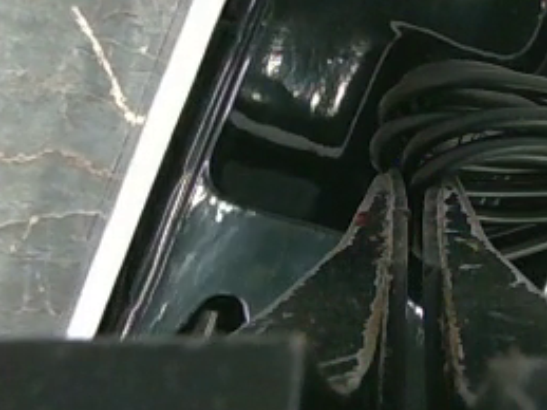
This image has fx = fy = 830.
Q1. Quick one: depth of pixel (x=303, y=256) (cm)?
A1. Estimated at 20.9 cm.

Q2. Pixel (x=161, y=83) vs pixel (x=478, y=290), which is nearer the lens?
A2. Pixel (x=478, y=290) is nearer the lens.

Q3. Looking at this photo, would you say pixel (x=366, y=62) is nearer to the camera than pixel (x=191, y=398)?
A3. No.

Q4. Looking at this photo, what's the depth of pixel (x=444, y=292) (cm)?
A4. I'd estimate 9.3 cm.

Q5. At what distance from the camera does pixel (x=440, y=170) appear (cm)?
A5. That's 13.9 cm.

